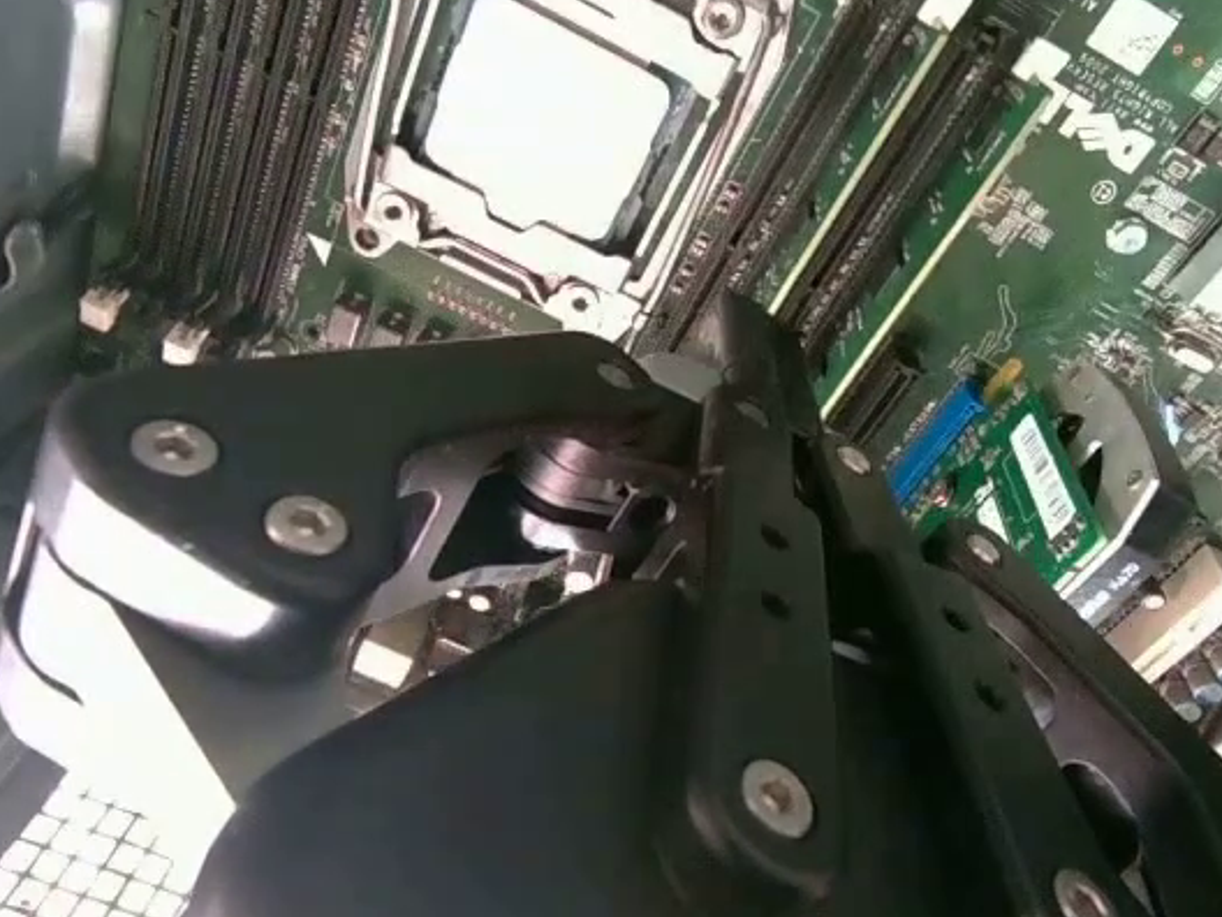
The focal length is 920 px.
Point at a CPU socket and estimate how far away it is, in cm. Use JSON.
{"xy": [572, 82], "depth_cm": 18.4}
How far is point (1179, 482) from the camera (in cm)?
15.4
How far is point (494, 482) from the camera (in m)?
0.11
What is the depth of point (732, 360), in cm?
14.3
